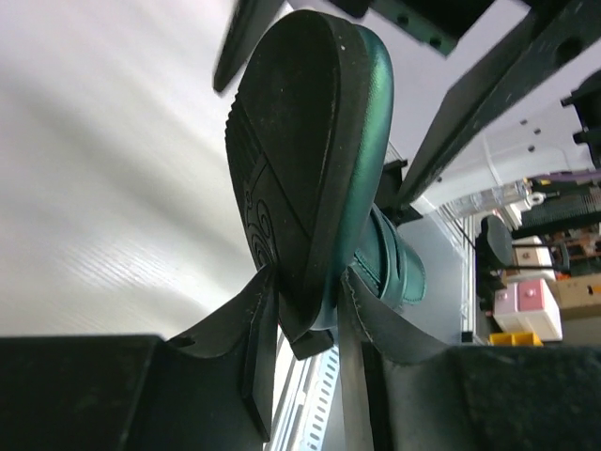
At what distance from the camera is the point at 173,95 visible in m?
0.43

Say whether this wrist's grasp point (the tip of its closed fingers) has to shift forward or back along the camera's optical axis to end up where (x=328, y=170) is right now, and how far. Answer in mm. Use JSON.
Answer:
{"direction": "back", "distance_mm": 33}

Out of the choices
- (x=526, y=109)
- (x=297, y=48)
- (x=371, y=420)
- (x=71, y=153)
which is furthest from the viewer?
(x=526, y=109)

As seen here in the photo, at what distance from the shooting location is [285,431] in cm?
42.0

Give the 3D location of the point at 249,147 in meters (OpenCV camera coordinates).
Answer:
(-0.023, -0.032, 0.150)

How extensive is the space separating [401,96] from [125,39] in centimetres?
51.5

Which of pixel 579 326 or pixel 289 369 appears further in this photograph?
pixel 579 326

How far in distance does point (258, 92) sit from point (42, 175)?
10.40 inches

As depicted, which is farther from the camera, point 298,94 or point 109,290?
point 109,290

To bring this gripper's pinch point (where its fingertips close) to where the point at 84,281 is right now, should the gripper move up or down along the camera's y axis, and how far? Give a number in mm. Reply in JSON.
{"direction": "down", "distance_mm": 28}

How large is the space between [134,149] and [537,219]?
5.29 metres

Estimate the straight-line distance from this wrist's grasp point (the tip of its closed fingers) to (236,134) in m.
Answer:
0.07

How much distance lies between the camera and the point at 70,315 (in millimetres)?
296

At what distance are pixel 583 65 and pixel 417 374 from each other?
76.5 cm

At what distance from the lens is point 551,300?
3.10m

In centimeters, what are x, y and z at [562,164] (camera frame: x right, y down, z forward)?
(26.6, -6.3, 37.4)

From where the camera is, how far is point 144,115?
1.290 ft

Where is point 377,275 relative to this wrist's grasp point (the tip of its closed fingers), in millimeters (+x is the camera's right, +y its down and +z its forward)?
(32, 4, 18)

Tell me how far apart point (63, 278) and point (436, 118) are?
0.30 metres

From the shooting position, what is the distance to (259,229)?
0.507 feet

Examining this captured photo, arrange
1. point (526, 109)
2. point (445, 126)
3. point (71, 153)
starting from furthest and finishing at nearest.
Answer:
point (526, 109)
point (71, 153)
point (445, 126)

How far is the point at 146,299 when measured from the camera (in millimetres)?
345

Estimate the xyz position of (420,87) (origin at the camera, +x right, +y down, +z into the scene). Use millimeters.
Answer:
(222, -267, 705)

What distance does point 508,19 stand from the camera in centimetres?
58.1

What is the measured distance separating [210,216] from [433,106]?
0.53 meters

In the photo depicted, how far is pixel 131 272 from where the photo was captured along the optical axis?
13.44 inches

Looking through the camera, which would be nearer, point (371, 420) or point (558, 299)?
point (371, 420)
